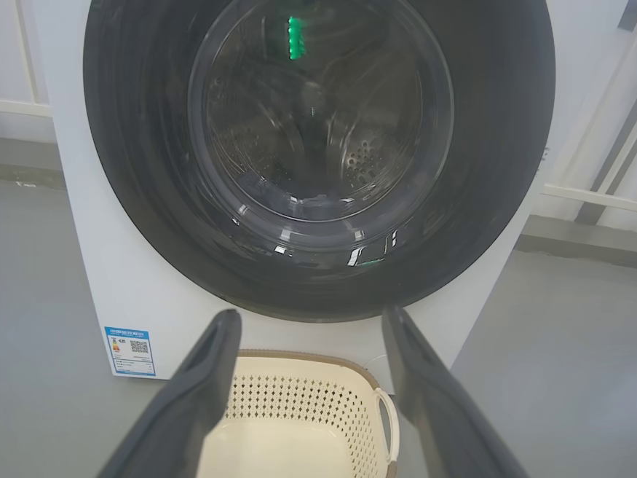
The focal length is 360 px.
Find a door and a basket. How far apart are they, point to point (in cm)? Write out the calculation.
Door: at (147, 183), depth ≈ 37.7 cm
Basket: at (307, 393), depth ≈ 55.4 cm
Difference across the image ≈ 33.5 cm
Depth difference = 55.4 - 37.7 = 17.7 cm
Straight-line distance = √(difference across the image² + depth difference²) = √(33.5² + 17.7²) = 37.9 cm
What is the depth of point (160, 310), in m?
0.497
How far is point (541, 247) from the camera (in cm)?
131.4
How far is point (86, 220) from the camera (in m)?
0.422
